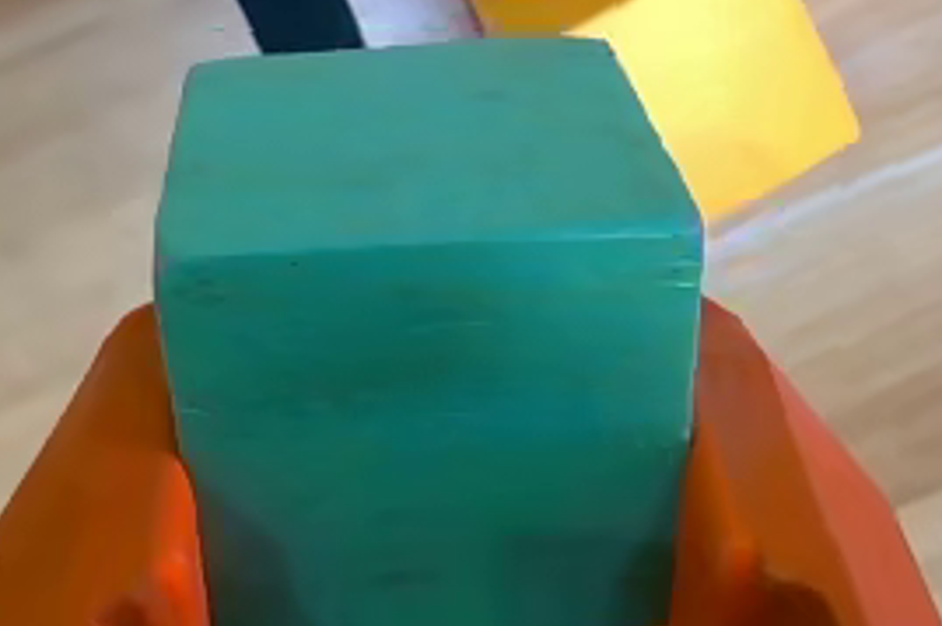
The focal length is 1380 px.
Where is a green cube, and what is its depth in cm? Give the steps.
Location: (425, 333)
Opposite edges: (166, 361), (697, 328)
Size in the image = sqrt((697 - 166)**2 + (361 - 328)**2) = 532 px
True size ~ 3.9 cm
Depth = focal length * true size / size in the image = 1380 * 3.9 / 532 = 10.1 cm
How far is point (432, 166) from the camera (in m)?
0.107
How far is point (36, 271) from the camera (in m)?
0.291
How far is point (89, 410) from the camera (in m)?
0.117
